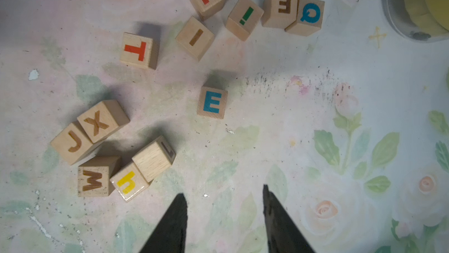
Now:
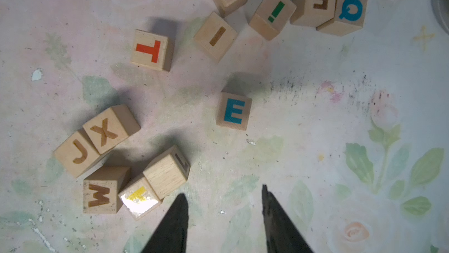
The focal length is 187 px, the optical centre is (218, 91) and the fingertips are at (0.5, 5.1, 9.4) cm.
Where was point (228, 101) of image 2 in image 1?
[207, 93]
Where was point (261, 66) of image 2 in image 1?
[237, 64]
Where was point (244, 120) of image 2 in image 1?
[221, 110]
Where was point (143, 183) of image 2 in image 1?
[132, 168]
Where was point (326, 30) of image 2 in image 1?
[293, 31]
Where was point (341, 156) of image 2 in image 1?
[310, 142]
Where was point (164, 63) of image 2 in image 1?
[150, 61]
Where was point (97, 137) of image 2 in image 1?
[90, 128]
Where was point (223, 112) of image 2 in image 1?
[202, 103]
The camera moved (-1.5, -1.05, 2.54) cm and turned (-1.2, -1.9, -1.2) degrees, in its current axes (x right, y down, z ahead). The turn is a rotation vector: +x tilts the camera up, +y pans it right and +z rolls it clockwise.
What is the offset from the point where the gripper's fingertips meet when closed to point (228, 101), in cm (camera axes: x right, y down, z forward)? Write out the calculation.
Match in image 1: (207, 93)
Lens distortion: small
With the camera's turn undone = (207, 93) rotated by (1.2, 1.9, 1.2) degrees = (213, 89)
Disparity in x = 213 - 228 = -15 px
Pixels from centre = 213 - 218 = -5 px
Depth = (focal length * move right - pixels from centre * move ahead) / disparity = (187 * (-1.5) - (-5) * 2.54) / (-15) = (-280.5 - (-12.7)) / (-15) = -267.8 / (-15) = 17.9 cm
Right of the camera = (x - centre x) * depth / focal length = (228 - 218) * 17.9 / 187 = 1.0 cm
Down from the camera = (y - centre y) * depth / focal length = (101 - 91) * 17.9 / 187 = 1.0 cm
Offset = (right, down, depth) - fingertips = (1.0, 1.0, 17.9) - (0.5, 5.1, 9.4) = (0.5, -4.1, 8.5) cm
Between the fingers? no
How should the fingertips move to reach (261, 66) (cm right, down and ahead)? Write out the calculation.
Match in image 1: (237, 64)
Lens distortion: small
With the camera's turn undone = (237, 64) rotated by (1.2, 1.9, 1.2) degrees = (244, 60)
Disparity in x = 244 - 261 = -17 px
Pixels from centre = 244 - 218 = 26 px
Depth = (focal length * move right - pixels from centre * move ahead) / disparity = (187 * (-1.5) - 26 * 2.54) / (-17) = (-280.5 - 66.04) / (-17) = -346.54 / (-17) = 20.4 cm
Right of the camera ~ 4.7 cm
Down from the camera ~ -2.5 cm
Offset = (right, down, depth) - fingertips = (4.7, -2.5, 20.4) - (0.5, 5.1, 9.4) = (4.2, -7.6, 11.0) cm
Between the fingers? no
